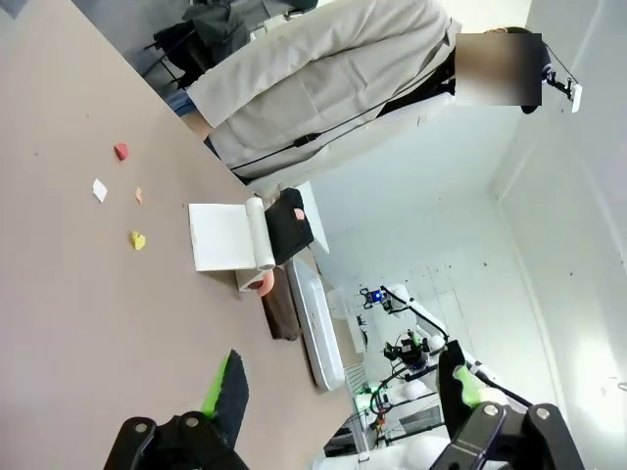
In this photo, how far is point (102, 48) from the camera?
0.344 metres

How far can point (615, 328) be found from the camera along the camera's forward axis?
6.417 feet

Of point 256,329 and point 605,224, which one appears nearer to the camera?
point 256,329

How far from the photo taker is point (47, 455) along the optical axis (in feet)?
0.491

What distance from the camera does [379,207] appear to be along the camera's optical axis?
3.940 metres

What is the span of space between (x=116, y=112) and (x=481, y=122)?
3201 mm

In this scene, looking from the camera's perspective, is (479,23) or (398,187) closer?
(479,23)

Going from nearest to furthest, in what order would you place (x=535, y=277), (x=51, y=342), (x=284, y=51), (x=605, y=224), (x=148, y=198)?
1. (x=51, y=342)
2. (x=148, y=198)
3. (x=284, y=51)
4. (x=605, y=224)
5. (x=535, y=277)

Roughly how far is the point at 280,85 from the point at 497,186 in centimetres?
372.0

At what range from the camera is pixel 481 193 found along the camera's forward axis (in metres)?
3.919

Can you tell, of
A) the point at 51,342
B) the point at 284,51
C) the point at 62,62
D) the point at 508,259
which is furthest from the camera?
the point at 508,259

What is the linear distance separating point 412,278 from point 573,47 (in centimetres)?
286.8

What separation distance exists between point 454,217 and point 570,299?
1.687 m

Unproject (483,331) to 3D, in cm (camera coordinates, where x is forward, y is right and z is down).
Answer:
(347.7, 184.5, 99.0)

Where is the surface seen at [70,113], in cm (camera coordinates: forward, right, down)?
(27.3, -23.8, -12.4)

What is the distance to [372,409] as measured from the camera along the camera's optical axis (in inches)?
79.81

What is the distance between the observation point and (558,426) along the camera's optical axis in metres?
0.068

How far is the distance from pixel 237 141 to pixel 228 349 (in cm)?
48.9

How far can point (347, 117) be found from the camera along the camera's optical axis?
0.763m

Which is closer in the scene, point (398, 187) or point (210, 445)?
point (210, 445)

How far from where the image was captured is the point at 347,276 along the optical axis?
13.357ft

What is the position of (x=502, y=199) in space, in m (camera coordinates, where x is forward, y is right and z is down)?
(3.667, 2.160, -0.473)

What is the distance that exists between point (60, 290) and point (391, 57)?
714 millimetres
